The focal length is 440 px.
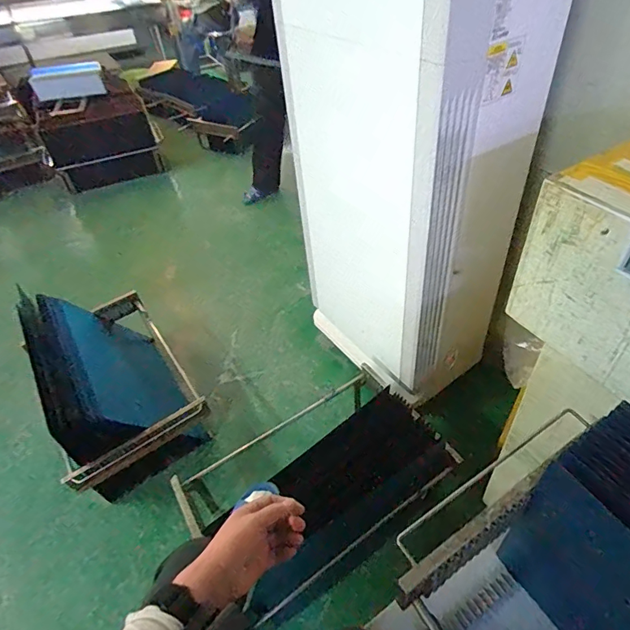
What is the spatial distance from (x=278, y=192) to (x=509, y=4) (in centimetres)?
208.1

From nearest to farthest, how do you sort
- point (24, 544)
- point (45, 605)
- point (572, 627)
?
point (572, 627) → point (45, 605) → point (24, 544)

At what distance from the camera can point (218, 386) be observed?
1740 mm

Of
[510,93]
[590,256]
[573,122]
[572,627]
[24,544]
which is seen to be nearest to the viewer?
[590,256]

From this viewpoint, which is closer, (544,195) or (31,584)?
(544,195)

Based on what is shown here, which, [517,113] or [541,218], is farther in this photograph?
[517,113]

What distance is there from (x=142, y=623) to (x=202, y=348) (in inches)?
65.84

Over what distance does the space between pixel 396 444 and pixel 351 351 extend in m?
0.561

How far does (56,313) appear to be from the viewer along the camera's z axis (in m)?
1.541

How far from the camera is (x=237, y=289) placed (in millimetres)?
2221

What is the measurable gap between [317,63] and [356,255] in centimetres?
62.9

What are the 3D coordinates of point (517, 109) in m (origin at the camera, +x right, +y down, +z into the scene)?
(0.444, -0.449, 0.904)

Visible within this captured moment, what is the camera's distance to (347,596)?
1249mm

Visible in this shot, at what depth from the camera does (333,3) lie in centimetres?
96.8

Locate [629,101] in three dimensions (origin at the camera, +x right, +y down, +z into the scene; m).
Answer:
(0.726, -0.492, 0.937)

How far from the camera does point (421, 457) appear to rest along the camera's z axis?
46.21 inches

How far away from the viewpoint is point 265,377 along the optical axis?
5.824 feet

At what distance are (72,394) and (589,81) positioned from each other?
5.340 feet

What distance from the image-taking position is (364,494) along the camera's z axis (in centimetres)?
113.9

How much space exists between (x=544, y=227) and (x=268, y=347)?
4.634 feet

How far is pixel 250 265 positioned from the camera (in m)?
2.316

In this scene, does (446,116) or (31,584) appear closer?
(446,116)

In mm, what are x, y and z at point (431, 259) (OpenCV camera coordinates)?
(289, -139, 1051)
